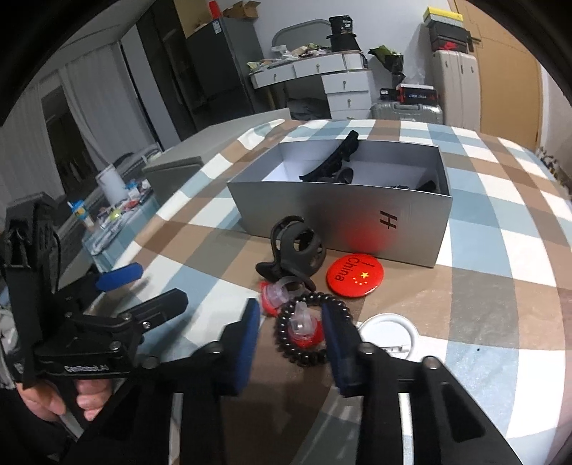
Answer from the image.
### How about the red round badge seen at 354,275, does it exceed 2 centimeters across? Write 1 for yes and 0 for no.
1

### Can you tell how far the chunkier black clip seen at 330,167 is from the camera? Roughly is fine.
21 centimeters

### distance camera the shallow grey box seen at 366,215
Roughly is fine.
14 centimeters

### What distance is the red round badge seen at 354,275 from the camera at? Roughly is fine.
15 centimeters

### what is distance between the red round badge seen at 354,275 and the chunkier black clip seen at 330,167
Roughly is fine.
12 centimeters

